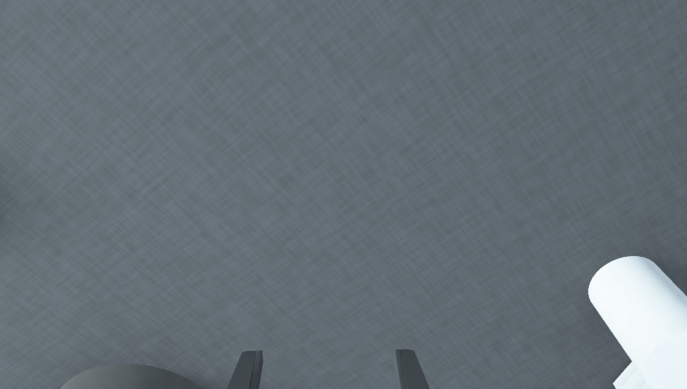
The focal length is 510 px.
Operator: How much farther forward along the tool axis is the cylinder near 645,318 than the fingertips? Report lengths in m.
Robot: Close to 0.038 metres.
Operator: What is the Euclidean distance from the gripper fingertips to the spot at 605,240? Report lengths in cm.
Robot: About 13.8 centimetres from the spot at 605,240.
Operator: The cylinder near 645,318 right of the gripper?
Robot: yep
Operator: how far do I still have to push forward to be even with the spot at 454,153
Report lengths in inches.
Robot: Around 2.9 inches to go.
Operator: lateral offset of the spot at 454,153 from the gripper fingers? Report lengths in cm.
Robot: Maybe 4.9 centimetres to the right.
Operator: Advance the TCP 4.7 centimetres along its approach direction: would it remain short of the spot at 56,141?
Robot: yep
